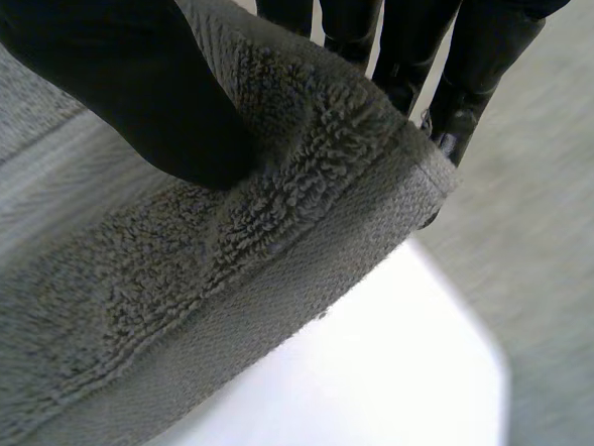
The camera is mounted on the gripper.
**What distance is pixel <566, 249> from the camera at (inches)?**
21.0 inches

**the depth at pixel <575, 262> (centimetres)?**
53.2 centimetres

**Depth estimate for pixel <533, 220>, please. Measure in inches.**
21.3 inches

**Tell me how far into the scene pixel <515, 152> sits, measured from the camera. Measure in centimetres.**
52.9 centimetres

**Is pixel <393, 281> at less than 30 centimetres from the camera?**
no

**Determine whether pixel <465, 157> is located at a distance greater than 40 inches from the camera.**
no

